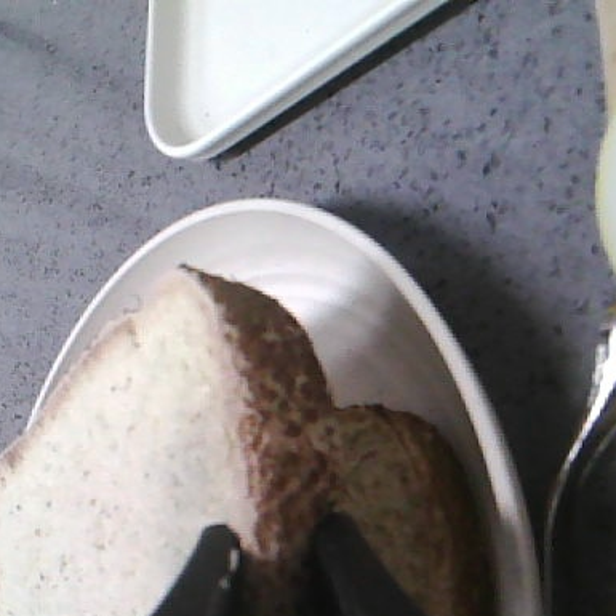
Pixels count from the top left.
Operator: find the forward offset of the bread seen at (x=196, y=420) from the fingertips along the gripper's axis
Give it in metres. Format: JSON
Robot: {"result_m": 0.018}
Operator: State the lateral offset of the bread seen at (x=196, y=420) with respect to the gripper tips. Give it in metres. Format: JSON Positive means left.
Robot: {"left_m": 0.015}
